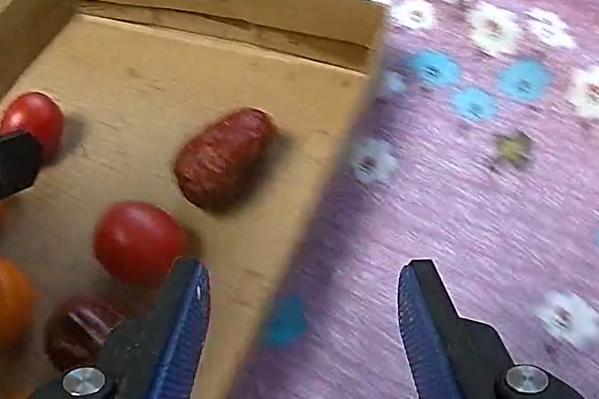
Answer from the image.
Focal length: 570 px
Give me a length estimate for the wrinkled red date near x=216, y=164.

Maybe 4.3 centimeters.

